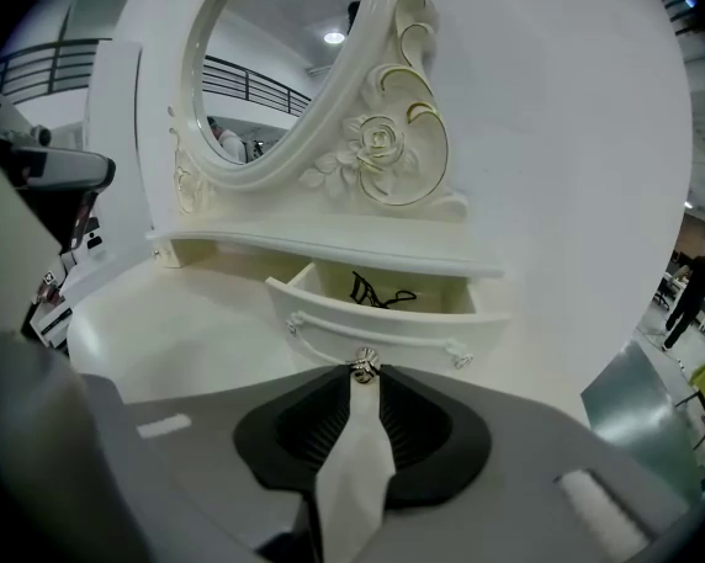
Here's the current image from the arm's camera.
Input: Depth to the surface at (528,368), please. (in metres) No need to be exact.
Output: 0.13 metres
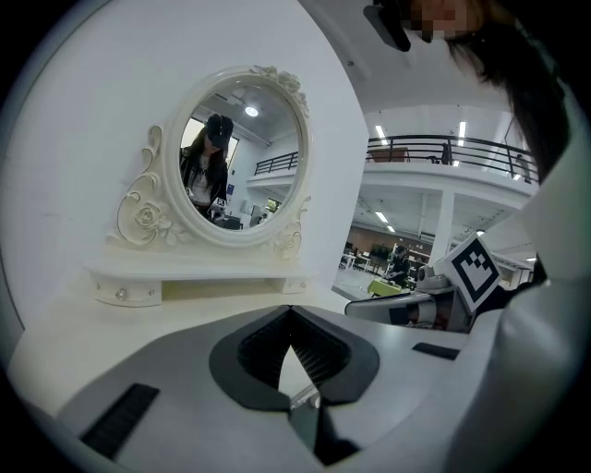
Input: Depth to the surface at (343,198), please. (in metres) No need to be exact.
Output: 0.88 metres
